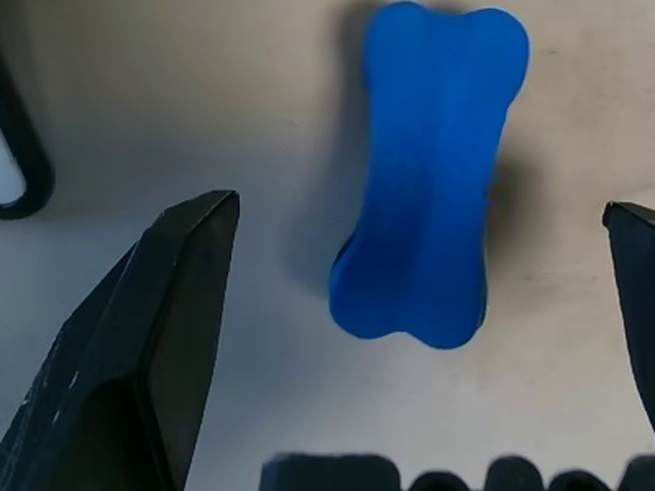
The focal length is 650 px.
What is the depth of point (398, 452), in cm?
13.9
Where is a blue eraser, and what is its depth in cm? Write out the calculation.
Location: (430, 176)
Edges: (405, 331), (452, 14)
Size in pixels = sqrt((452 - 405)^2 + (331 - 14)^2) = 320 px
Physical size ≈ 6.1 cm
Depth = focal length * physical size / size in pixels = 650 * 6.1 / 320 = 12.4 cm
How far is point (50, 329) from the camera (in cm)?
14.6
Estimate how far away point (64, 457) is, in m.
0.063
